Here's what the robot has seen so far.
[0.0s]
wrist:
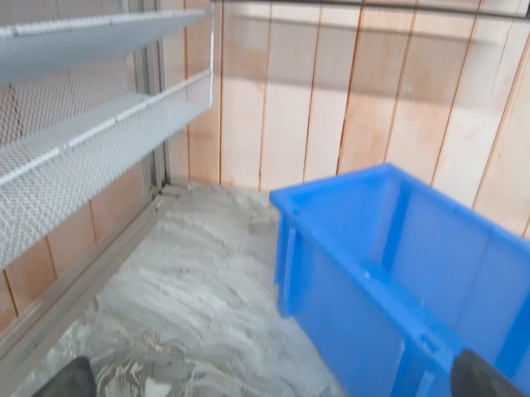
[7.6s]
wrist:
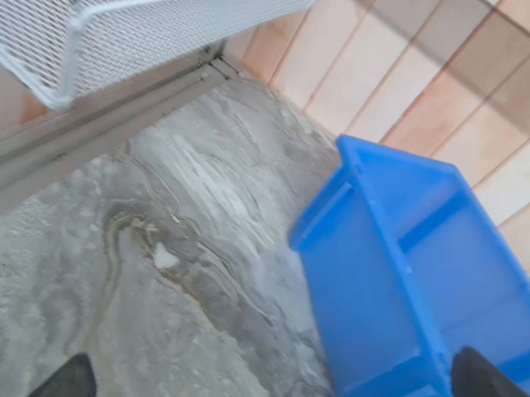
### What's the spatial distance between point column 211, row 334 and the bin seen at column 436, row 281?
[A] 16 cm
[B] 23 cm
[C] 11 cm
B

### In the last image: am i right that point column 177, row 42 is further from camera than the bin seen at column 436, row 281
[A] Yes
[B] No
B

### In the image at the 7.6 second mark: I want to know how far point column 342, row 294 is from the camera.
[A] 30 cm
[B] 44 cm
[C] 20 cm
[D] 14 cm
A

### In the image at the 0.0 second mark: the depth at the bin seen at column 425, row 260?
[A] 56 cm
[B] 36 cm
B

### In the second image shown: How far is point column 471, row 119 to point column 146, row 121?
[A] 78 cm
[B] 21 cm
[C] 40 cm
C

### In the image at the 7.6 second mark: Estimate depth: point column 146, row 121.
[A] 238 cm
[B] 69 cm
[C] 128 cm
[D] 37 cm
D

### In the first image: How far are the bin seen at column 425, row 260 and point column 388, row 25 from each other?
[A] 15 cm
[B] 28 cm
B

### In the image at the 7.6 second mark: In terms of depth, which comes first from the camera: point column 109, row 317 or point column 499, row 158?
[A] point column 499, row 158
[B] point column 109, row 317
B

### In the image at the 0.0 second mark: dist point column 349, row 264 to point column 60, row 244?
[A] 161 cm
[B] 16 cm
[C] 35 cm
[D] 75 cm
C

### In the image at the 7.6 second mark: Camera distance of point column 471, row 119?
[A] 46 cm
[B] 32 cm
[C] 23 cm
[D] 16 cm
A

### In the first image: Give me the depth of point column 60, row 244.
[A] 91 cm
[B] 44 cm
B

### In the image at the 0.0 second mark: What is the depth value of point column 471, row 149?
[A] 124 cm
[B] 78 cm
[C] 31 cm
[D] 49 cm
D

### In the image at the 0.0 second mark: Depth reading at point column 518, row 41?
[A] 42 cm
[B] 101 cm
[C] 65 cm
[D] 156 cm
A

